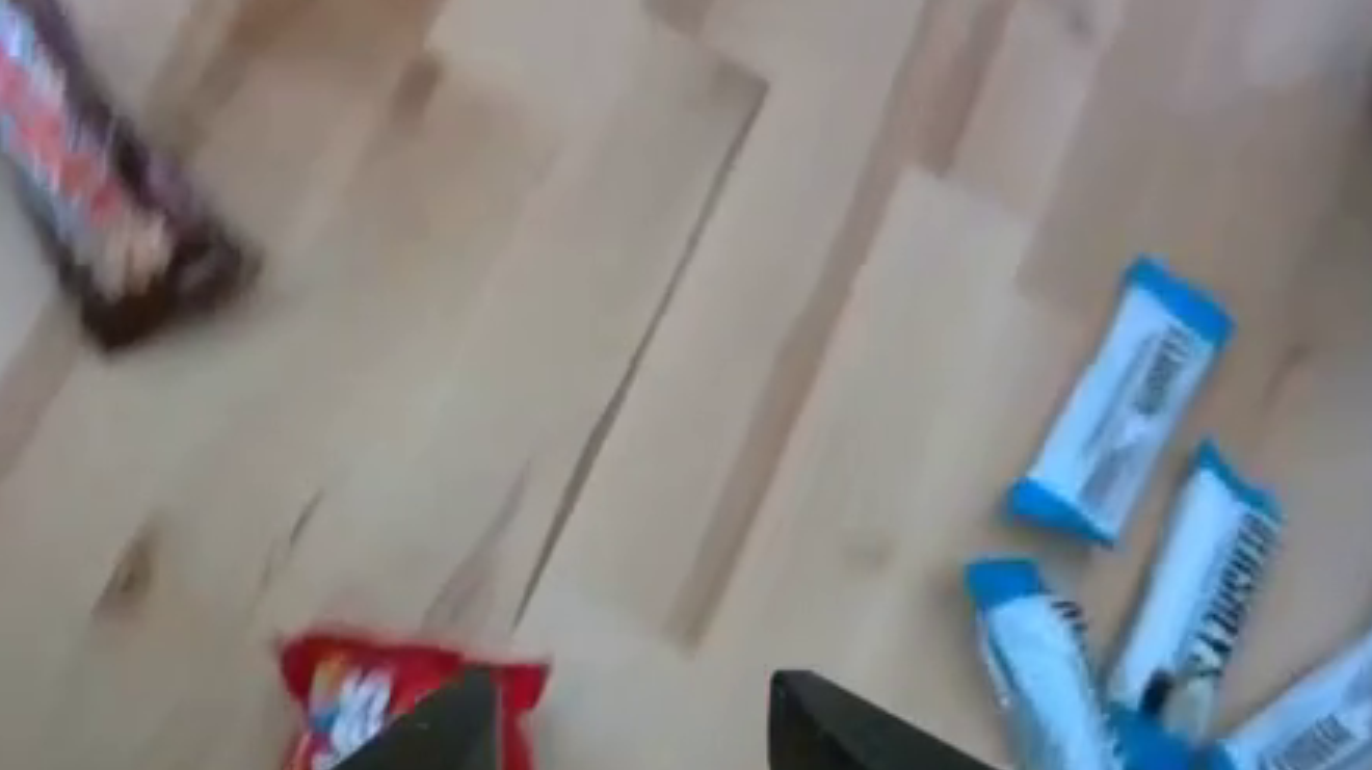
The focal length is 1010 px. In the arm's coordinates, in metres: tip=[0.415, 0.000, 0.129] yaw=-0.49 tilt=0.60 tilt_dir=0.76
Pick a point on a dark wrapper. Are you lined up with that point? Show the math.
Dark wrapper: pixel (148, 250)
Where the gripper would land if lowered vertically: (475, 735)
Error right in the image ≈ -0.077 m
Error up in the image ≈ 0.103 m
Image right, in the arm's axes = (cos(yaw), sin(yaw)) = (cos(-0.49), sin(-0.49)) = (0.882, -0.471)
Image up, in the arm's axes = (-sin(yaw), cos(yaw)) = (0.471, 0.882)
Move = error right * image right + error up * image up = -0.077 * (0.882, -0.471) + 0.103 * (0.471, 0.882) = (-0.019, 0.127) m
Target = tip + move = (0.415, 0.000) + (-0.019, 0.127) = (0.396, 0.127) m
Length of the move = sqrt((-0.019)^2 + 0.127^2) = 0.128 m
Lined up (within 0.02 m)? 0.128 >= 0.02, so no
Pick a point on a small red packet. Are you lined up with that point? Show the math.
Small red packet: pixel (363, 678)
Where the gripper would land if lowered vertically: (475, 735)
Error right in the image ≈ -0.027 m
Error up in the image ≈ 0.012 m
Image right, in the arm's axes = (cos(yaw), sin(yaw)) = (cos(-0.49), sin(-0.49)) = (0.882, -0.471)
Image up, in the arm's axes = (-sin(yaw), cos(yaw)) = (0.471, 0.882)
Move = error right * image right + error up * image up = -0.027 * (0.882, -0.471) + 0.012 * (0.471, 0.882) = (-0.018, 0.023) m
Target = tip + move = (0.415, 0.000) + (-0.018, 0.023) = (0.397, 0.023) m
Length of the move = sqrt((-0.018)^2 + 0.023^2) = 0.029 m
Lined up (within 0.02 m)? 0.029 >= 0.02, so no
